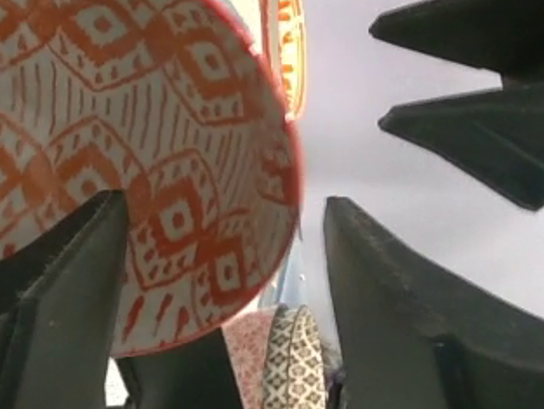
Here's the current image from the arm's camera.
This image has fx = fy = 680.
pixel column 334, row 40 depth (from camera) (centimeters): 67.4
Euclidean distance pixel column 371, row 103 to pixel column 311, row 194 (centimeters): 14.5
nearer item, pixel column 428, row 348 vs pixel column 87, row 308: pixel column 428, row 348
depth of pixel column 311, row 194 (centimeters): 81.0
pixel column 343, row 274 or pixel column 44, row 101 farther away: pixel column 44, row 101
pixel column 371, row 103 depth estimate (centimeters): 71.5
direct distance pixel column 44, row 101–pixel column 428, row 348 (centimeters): 12.8
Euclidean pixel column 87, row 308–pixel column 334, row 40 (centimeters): 59.9
